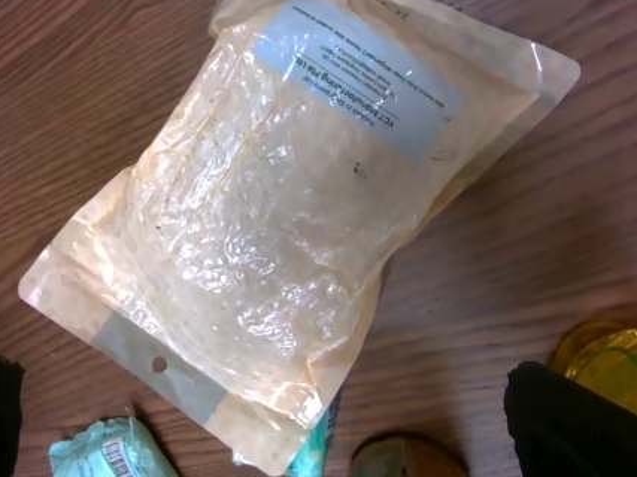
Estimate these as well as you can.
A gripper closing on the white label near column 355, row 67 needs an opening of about 31 millimeters.
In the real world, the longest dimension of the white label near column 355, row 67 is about 76 millimeters.
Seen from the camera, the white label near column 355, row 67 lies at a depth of 184 millimeters.
